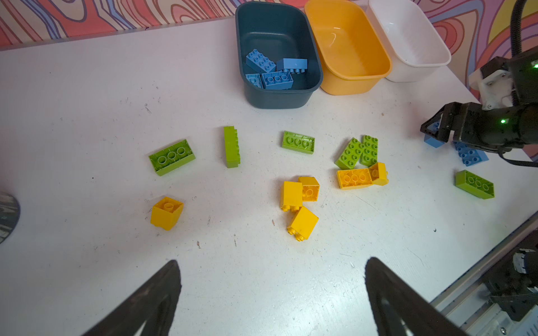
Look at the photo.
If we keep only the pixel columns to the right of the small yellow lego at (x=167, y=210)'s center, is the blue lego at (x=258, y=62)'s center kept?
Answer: Yes
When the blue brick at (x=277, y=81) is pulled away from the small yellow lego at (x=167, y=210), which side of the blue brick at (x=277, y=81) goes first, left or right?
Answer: Right
